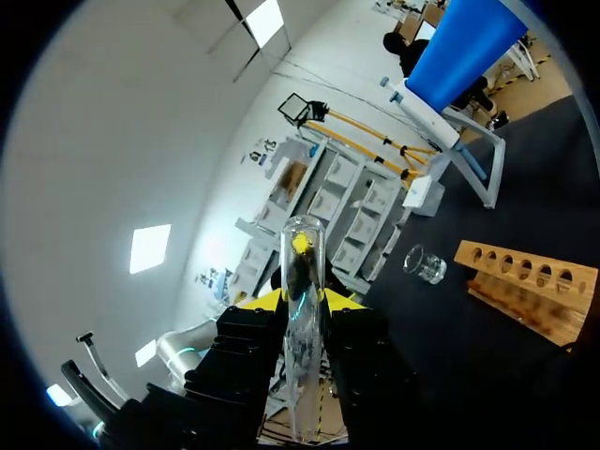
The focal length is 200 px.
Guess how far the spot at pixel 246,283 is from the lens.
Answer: 204.3 cm.
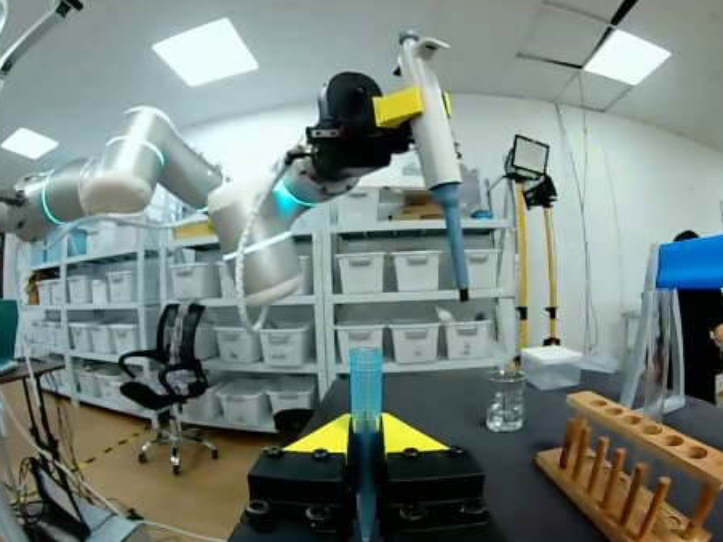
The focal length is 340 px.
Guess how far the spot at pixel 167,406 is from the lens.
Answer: 148.3 cm.
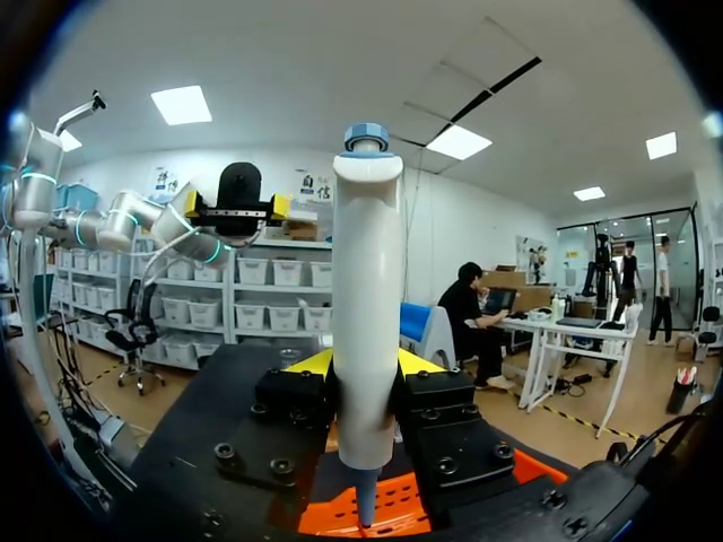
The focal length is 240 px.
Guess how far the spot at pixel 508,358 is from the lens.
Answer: 259.4 cm.
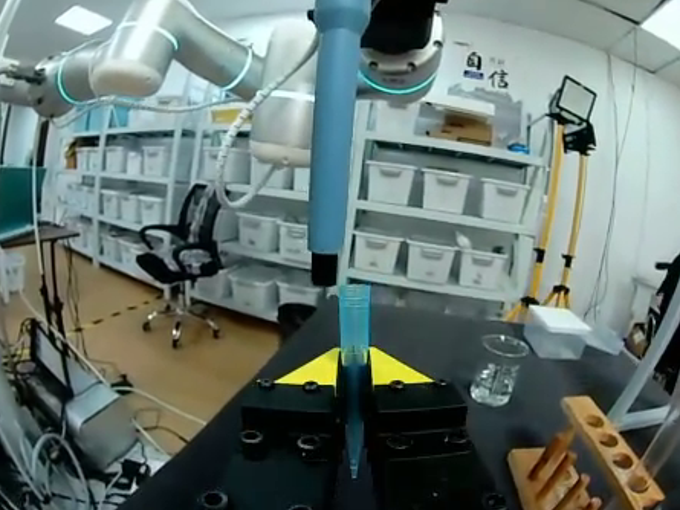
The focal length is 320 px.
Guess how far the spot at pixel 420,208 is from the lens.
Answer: 182.8 cm.
